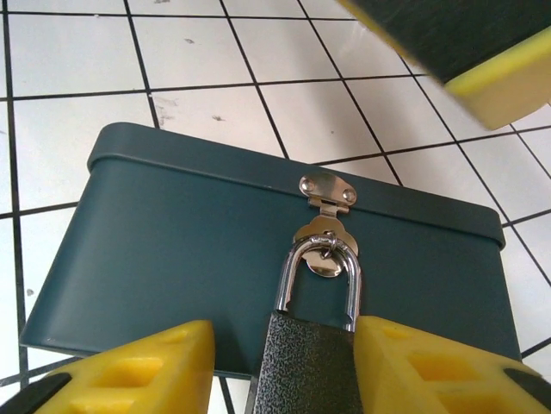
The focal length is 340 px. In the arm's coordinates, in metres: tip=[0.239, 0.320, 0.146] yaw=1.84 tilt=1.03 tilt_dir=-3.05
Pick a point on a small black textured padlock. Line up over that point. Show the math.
Small black textured padlock: at (306, 366)
Where the gripper would land: (282, 336)
Error right in the image ≈ 0.005 m
Error up in the image ≈ -0.009 m
Image right, in the arm's axes = (cos(yaw), sin(yaw)) = (cos(1.84), sin(1.84)) = (-0.266, 0.964)
Image up, in the arm's axes = (-sin(yaw), cos(yaw)) = (-0.964, -0.266)
Move = error right × image right + error up × image up = 0.005 × (-0.266, 0.964) + (-0.009) × (-0.964, -0.266) = (0.007, 0.007) m
Goal = tip + move = (0.239, 0.320) + (0.007, 0.007) = (0.246, 0.327) m
Distance to move = √(0.007² + 0.007²) = 0.010 m
Lined up before moving (within 0.02 m)? 0.010 < 0.02, so yes
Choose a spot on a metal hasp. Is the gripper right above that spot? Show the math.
Metal hasp: at (327, 191)
Where the gripper would land: (282, 336)
Error right in the image ≈ 0.020 m
Error up in the image ≈ 0.054 m
Image right, in the arm's axes = (cos(yaw), sin(yaw)) = (cos(1.84), sin(1.84)) = (-0.266, 0.964)
Image up, in the arm's axes = (-sin(yaw), cos(yaw)) = (-0.964, -0.266)
Move = error right × image right + error up × image up = 0.020 × (-0.266, 0.964) + 0.054 × (-0.964, -0.266) = (-0.057, 0.005) m
Goal = tip + move = (0.239, 0.320) + (-0.057, 0.005) = (0.182, 0.325) m
Distance to move = √((-0.057)² + 0.005²) = 0.057 m
Lined up (within 0.02 m)? 0.057 ≥ 0.02, so no
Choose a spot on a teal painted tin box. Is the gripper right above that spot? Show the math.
Teal painted tin box: at (189, 224)
Where the gripper would land: (282, 336)
Error right in the image ≈ -0.028 m
Error up in the image ≈ 0.036 m
Image right, in the arm's axes = (cos(yaw), sin(yaw)) = (cos(1.84), sin(1.84)) = (-0.266, 0.964)
Image up, in the arm's axes = (-sin(yaw), cos(yaw)) = (-0.964, -0.266)
Move = error right × image right + error up × image up = -0.028 × (-0.266, 0.964) + 0.036 × (-0.964, -0.266) = (-0.027, -0.037) m
Goal = tip + move = (0.239, 0.320) + (-0.027, -0.037) = (0.212, 0.283) m
Distance to move = √((-0.027)² + (-0.037)²) = 0.046 m
Lined up (within 0.02 m)? 0.046 ≥ 0.02, so no
